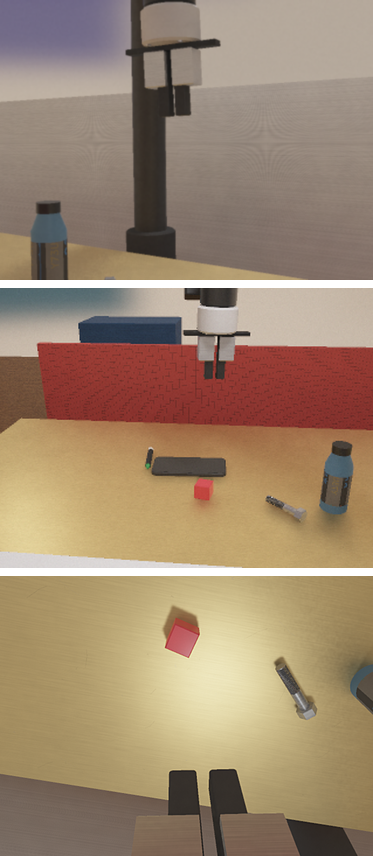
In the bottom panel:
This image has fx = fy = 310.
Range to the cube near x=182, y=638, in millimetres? About 299 mm
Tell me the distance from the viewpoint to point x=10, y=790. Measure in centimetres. About 73.0 cm
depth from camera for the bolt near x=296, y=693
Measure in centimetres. About 34.2 cm
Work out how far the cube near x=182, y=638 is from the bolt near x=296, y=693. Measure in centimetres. About 14.1 cm
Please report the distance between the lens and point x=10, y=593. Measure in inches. About 11.9 in
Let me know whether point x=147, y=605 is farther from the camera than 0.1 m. Yes
